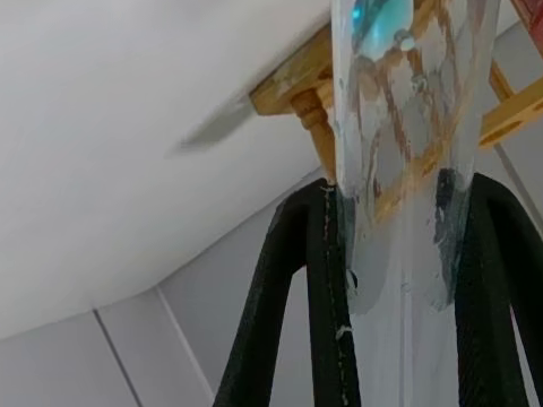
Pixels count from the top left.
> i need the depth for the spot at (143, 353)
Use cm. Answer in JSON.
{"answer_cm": 74.8}
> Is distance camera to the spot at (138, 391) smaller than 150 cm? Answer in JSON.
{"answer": true}
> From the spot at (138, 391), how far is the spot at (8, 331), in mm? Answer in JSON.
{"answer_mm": 141}
